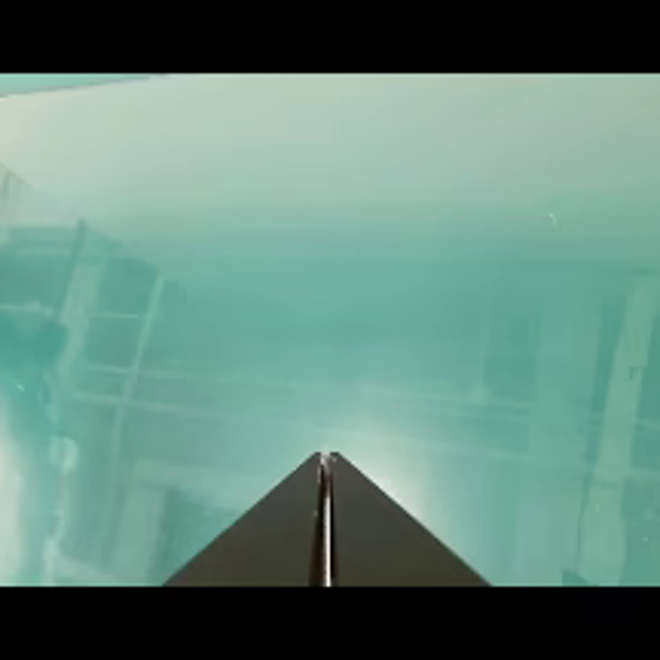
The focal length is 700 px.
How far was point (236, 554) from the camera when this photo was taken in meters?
0.110

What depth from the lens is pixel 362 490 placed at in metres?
0.140

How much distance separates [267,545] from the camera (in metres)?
0.114

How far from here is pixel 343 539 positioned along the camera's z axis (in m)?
0.127

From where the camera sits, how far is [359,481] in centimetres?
14.6

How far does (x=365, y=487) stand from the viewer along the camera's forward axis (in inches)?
5.58

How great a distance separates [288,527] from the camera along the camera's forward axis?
12.2cm

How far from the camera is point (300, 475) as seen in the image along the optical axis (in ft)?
0.489
